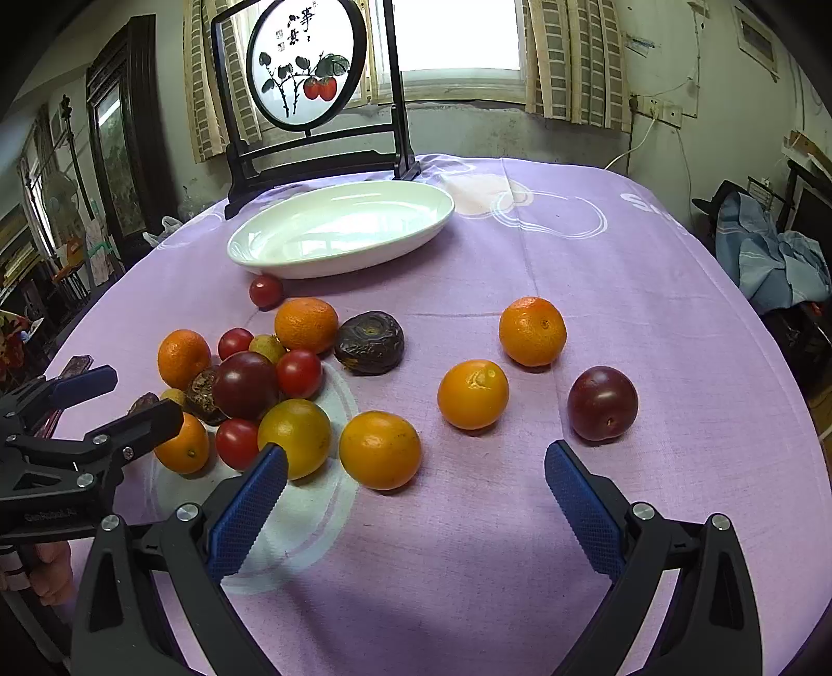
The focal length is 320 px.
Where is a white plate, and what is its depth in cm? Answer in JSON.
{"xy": [351, 226], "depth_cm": 35.8}
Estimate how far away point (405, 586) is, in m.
0.111
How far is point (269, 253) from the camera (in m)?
0.329
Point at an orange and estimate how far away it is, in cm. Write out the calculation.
Position in the image: (379, 449)
Endpoints: (340, 437), (420, 464)
Apparent size = √((420 − 340)² + (464 − 437)²) = 84 px
Physical size ≈ 3.7 cm
Depth = focal length × physical size / apparent size = 320 × 3.7 / 84 = 14.1 cm
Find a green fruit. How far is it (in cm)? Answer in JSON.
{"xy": [267, 341], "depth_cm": 19.7}
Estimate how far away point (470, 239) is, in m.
0.314
